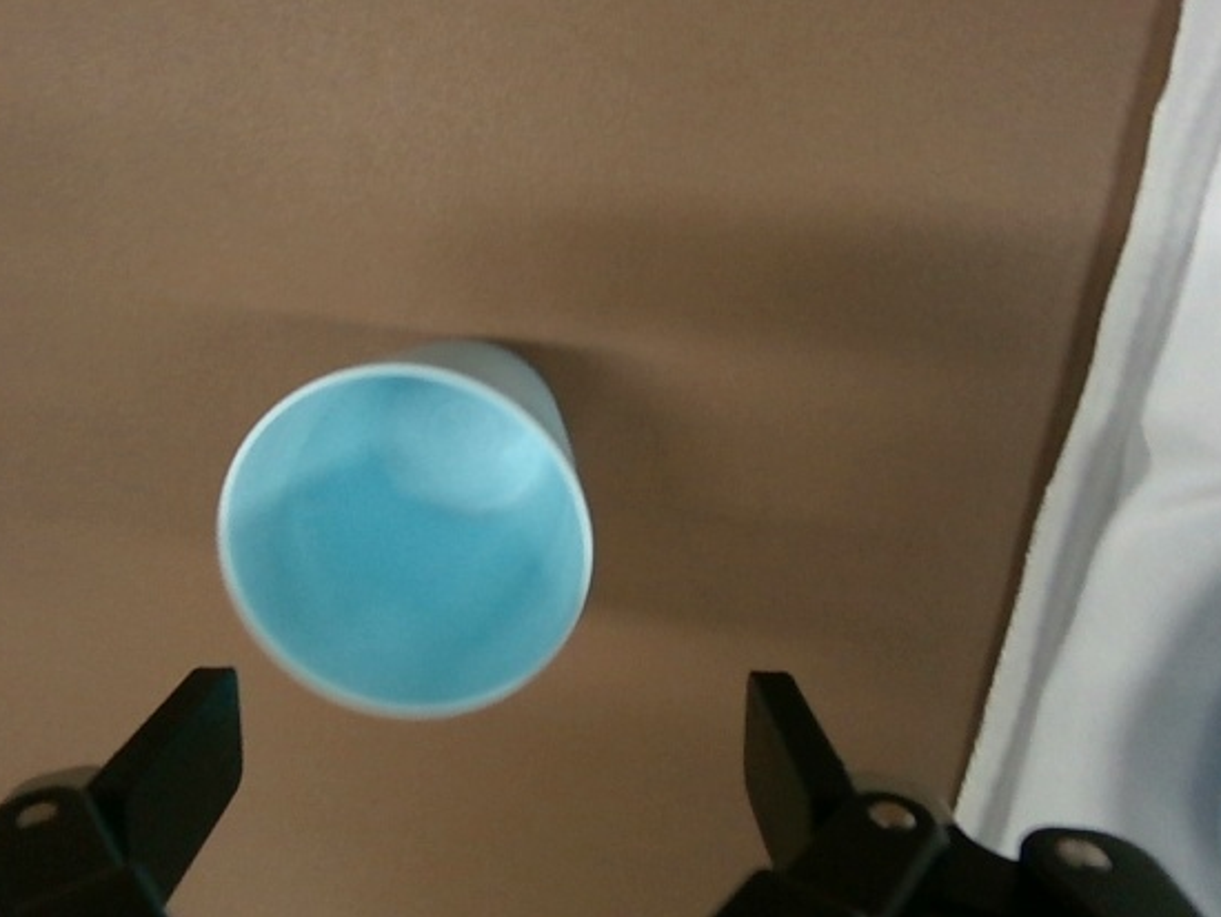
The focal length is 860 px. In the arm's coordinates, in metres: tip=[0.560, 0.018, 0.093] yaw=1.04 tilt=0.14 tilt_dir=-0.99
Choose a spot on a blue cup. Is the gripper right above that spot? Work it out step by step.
Blue cup: pixel (409, 536)
Going straight down, the gripper lands at: (507, 649)
Error right in the picture ≈ -0.033 m
Error up in the picture ≈ 0.005 m
Picture right, in the arm's axes = (cos(yaw), sin(yaw)) = (cos(1.04), sin(1.04)) = (0.506, 0.862)
Picture up, in the arm's axes = (-sin(yaw), cos(yaw)) = (-0.862, 0.506)
Move = error right × picture right + error up × picture up = -0.033 × (0.506, 0.862) + 0.005 × (-0.862, 0.506) = (-0.021, -0.026) m
Target = tip + move = (0.560, 0.018) + (-0.021, -0.026) = (0.539, -0.008) m
Length of the move = √((-0.021)² + (-0.026)²) = 0.033 m
Lined up (within 0.02 m)? 0.033 ≥ 0.02, so no
